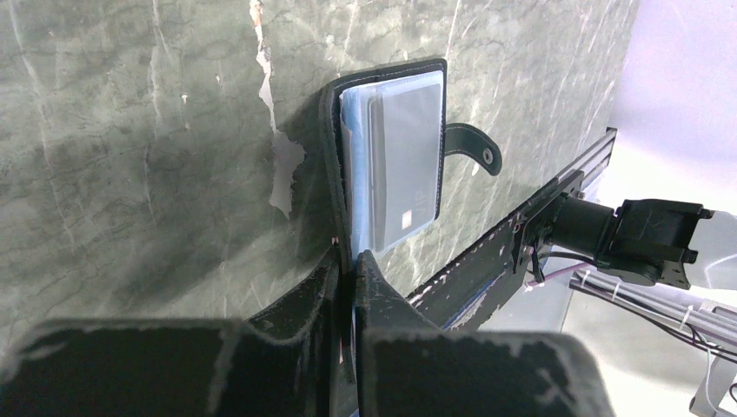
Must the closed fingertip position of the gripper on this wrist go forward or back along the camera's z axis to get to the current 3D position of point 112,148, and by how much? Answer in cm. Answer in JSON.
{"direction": "back", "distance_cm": 3.8}

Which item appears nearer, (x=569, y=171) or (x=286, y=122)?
(x=286, y=122)

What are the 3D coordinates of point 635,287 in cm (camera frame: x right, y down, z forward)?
(50.5, 14.3, 69.9)

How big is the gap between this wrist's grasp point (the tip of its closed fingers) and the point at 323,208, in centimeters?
4.3

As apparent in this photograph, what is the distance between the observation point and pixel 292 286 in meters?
0.185

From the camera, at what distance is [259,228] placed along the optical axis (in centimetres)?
16.0

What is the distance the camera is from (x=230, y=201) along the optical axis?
146mm

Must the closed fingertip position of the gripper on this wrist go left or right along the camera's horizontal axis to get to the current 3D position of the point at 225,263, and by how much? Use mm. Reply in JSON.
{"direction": "left", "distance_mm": 52}

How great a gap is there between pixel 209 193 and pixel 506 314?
42.9 cm

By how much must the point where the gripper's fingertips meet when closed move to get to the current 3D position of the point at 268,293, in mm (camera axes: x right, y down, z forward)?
(-40, 21, 25)

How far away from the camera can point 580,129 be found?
0.473 meters

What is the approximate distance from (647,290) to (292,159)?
2.565 feet

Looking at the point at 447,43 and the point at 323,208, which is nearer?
the point at 323,208

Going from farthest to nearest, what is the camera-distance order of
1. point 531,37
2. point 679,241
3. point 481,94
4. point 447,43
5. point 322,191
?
point 679,241, point 531,37, point 481,94, point 447,43, point 322,191

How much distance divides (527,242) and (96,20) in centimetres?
41.4

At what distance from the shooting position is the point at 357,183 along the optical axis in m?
0.173

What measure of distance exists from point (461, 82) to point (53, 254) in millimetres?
222

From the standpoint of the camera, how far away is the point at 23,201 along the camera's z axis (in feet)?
0.329

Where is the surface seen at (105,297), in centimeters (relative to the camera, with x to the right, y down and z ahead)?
(-8.7, 2.9, 12.3)

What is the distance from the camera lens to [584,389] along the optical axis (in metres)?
0.031

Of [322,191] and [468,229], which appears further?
[468,229]

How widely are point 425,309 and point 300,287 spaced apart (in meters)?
0.218

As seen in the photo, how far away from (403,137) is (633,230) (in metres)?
0.334

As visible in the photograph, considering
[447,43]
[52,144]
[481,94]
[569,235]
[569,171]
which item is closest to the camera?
[52,144]

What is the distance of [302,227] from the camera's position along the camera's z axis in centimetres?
17.8

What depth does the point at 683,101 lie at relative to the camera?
55.9 centimetres

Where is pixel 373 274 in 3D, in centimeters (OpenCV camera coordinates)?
(0.2, 1.9, 11.3)
